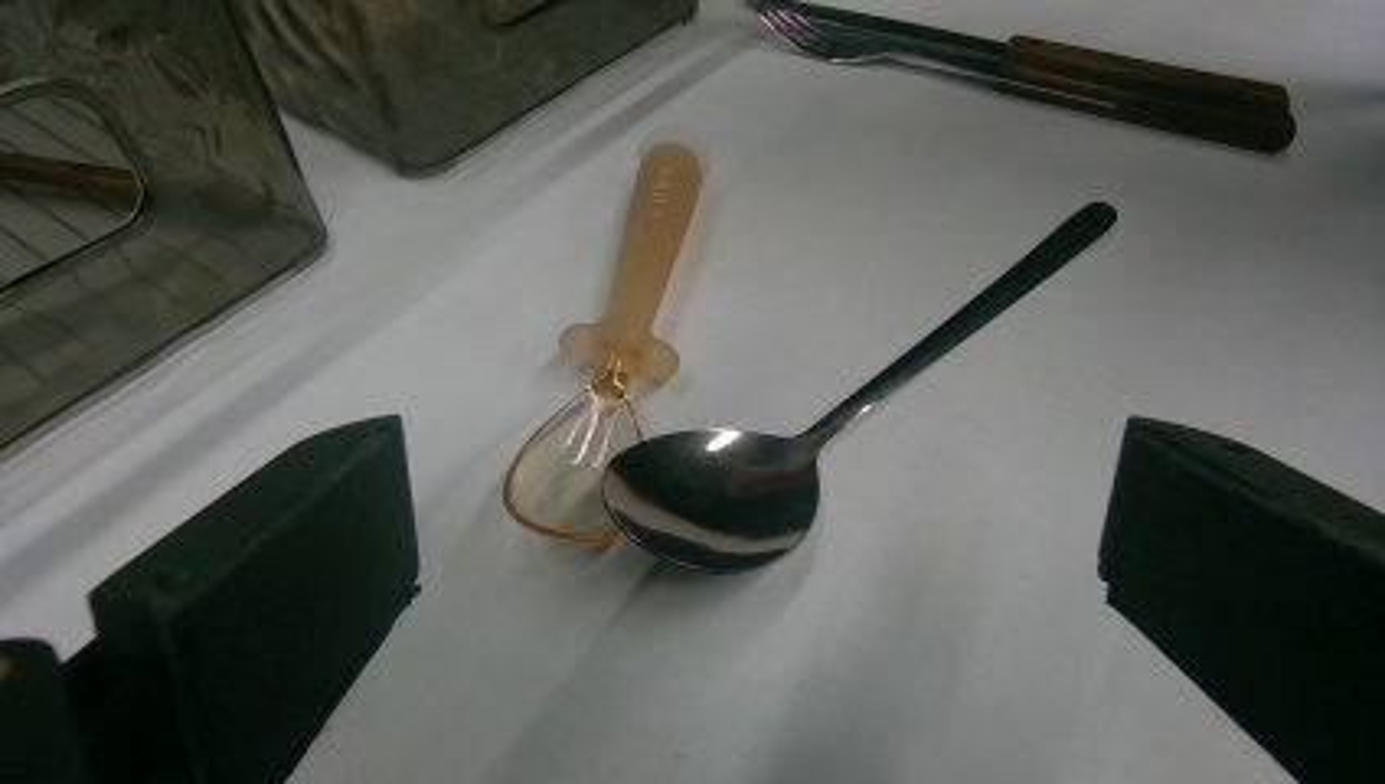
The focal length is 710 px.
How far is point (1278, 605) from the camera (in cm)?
6.2
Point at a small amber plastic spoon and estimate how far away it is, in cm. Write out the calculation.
Pixel: (589, 432)
Opposite edges: (581, 323), (679, 360)
Apparent span = √((679 − 581)² + (360 − 323)²) = 105 px
Physical span ≈ 2.4 cm
Depth = focal length × physical span ÷ apparent span = 710 × 2.4 ÷ 105 = 16.2 cm
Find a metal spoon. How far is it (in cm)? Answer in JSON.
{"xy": [710, 491], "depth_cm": 12.6}
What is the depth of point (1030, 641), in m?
0.134
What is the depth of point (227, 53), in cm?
14.6
